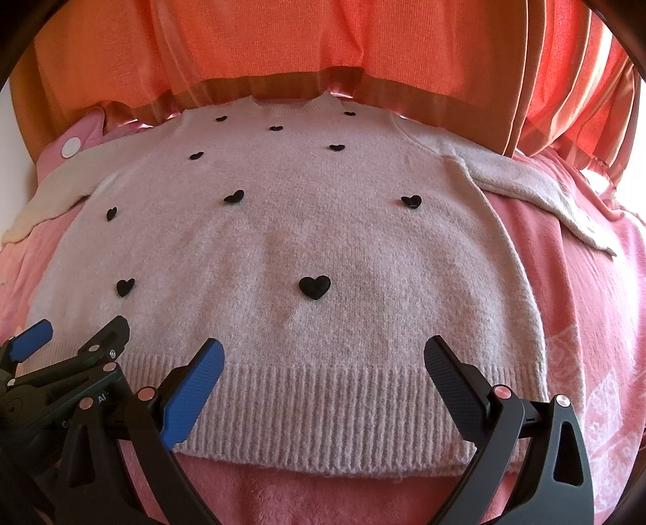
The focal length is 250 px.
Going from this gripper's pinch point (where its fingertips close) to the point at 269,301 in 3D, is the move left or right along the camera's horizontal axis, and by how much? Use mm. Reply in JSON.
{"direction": "left", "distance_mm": 37}

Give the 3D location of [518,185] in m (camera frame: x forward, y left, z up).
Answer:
(0.256, -0.276, 0.123)

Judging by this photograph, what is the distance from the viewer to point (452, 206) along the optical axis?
0.23 meters

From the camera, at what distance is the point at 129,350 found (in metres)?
0.14

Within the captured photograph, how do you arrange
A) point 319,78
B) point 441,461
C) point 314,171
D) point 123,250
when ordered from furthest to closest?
1. point 319,78
2. point 314,171
3. point 123,250
4. point 441,461

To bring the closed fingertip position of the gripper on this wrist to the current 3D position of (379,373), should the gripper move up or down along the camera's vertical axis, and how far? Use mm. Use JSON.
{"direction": "down", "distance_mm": 24}

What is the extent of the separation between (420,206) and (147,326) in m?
0.26

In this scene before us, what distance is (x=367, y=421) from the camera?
121mm

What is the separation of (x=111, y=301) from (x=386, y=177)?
0.991 ft

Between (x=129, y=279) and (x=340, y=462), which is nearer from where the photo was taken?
(x=340, y=462)

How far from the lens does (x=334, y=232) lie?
20.4 cm

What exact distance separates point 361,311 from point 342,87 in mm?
457

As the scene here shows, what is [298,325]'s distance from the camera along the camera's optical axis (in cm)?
15.6

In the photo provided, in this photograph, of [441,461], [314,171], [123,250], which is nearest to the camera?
[441,461]

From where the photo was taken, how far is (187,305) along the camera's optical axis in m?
0.16

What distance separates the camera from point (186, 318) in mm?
156

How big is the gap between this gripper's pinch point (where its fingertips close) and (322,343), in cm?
2.2

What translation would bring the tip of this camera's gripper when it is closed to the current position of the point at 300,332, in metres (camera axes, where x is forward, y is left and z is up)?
(0.024, 0.015, -0.001)

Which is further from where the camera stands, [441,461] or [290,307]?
[290,307]

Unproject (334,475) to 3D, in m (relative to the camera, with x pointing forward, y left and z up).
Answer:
(0.103, -0.007, -0.111)

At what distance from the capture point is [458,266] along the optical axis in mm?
184

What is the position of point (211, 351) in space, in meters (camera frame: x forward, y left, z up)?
(0.096, 0.047, -0.034)

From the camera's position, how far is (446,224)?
213 millimetres

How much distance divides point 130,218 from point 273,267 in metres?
0.19

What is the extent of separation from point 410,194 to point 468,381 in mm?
210

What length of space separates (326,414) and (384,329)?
6.5cm

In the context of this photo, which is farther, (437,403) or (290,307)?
(290,307)
